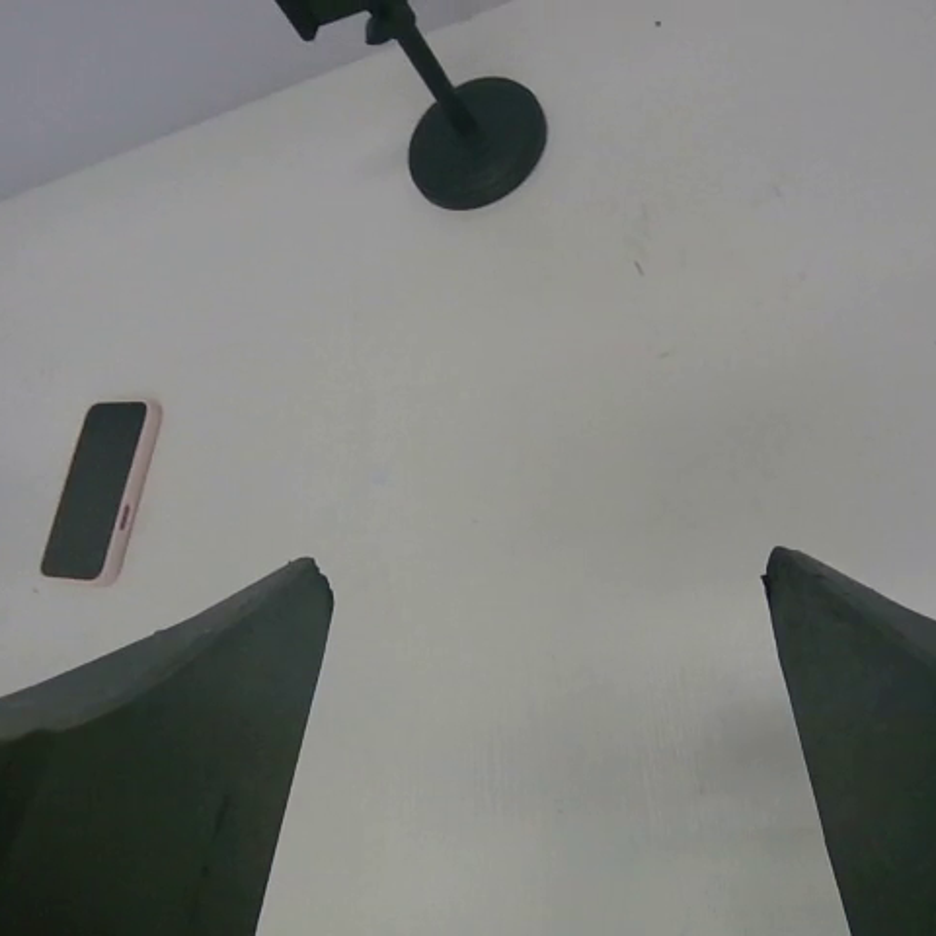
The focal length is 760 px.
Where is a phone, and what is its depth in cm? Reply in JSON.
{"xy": [94, 517], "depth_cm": 58.3}
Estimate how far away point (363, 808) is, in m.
0.457
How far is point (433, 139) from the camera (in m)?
0.578
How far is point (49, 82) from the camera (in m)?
0.657
